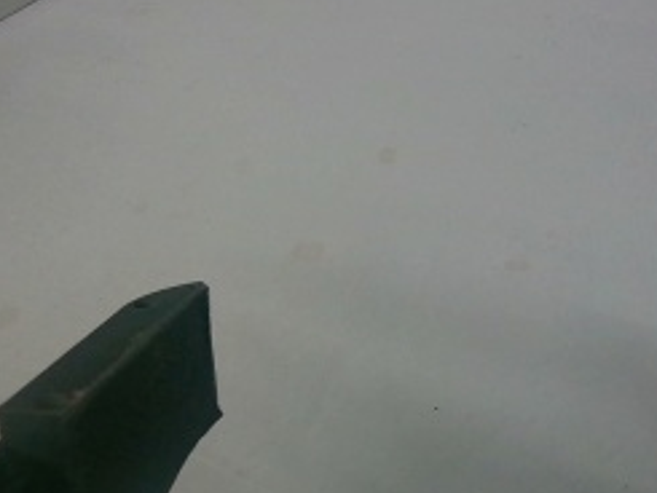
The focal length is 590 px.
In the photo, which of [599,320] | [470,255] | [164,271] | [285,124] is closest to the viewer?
[599,320]

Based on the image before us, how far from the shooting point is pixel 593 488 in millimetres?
111

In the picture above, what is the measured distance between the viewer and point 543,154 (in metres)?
0.172

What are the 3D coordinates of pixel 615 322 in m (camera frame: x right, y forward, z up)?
(0.069, 0.132, -0.018)

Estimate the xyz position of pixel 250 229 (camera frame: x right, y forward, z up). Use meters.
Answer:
(-0.022, 0.179, 0.005)

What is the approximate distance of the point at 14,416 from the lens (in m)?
0.064

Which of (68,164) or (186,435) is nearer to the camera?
(186,435)

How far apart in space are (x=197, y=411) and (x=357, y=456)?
5.0cm

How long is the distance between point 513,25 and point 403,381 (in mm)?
150

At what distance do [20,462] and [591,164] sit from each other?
156 millimetres

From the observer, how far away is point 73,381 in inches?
2.71

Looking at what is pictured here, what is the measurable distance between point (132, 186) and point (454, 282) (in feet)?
0.372

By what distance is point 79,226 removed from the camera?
196mm

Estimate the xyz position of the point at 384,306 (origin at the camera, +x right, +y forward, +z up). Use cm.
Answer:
(1.5, 15.1, -1.6)

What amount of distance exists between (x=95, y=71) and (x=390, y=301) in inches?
6.78

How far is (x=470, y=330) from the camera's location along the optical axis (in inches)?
5.53

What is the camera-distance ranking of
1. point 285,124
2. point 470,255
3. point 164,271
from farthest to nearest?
point 285,124 → point 164,271 → point 470,255

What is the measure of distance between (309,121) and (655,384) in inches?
5.36

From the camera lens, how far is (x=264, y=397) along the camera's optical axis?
14.2cm

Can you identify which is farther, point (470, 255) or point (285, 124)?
point (285, 124)

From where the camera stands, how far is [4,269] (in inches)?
7.50

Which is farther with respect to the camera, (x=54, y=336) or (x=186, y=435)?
(x=54, y=336)

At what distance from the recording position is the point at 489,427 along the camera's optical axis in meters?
0.125
